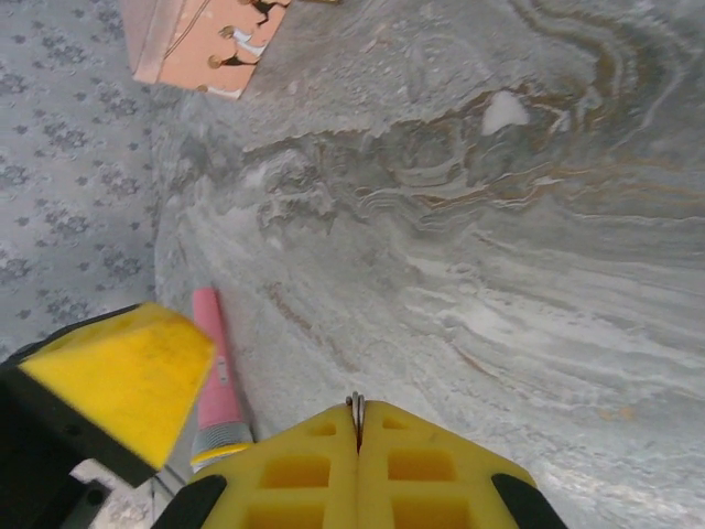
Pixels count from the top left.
What's farther from the viewpoint: pixel 462,171 or pixel 29,131?
pixel 29,131

Is it more than 20 centimeters from the camera to pixel 286,418?
yes

What distance is there between pixel 469,98 and pixel 286,418?
around 25.4 centimeters

